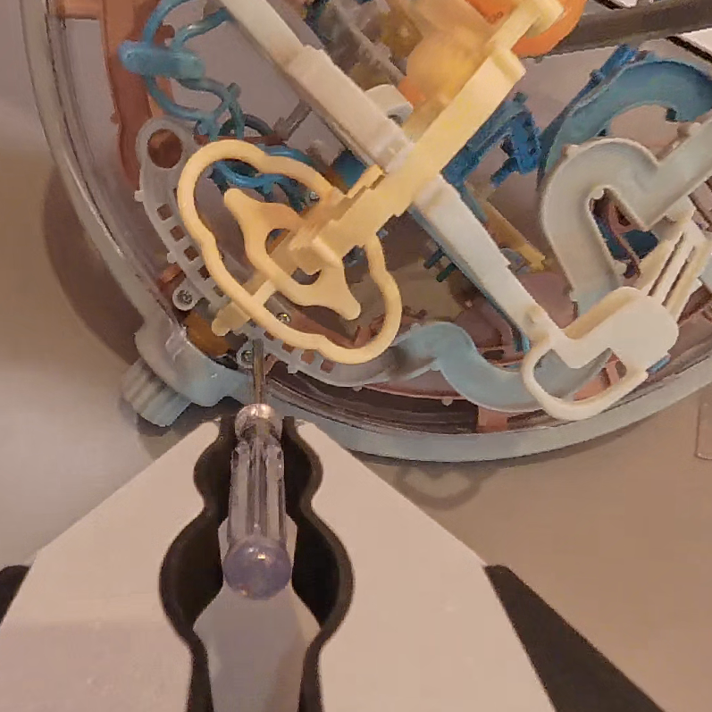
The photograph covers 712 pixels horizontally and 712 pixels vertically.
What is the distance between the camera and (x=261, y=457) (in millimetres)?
122

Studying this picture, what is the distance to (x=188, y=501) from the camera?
10.2cm

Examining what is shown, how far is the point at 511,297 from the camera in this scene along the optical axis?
14.8cm

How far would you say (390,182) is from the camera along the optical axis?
11.7cm

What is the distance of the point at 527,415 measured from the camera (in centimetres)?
20.7

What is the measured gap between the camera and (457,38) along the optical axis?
0.140m

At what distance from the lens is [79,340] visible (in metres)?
0.224
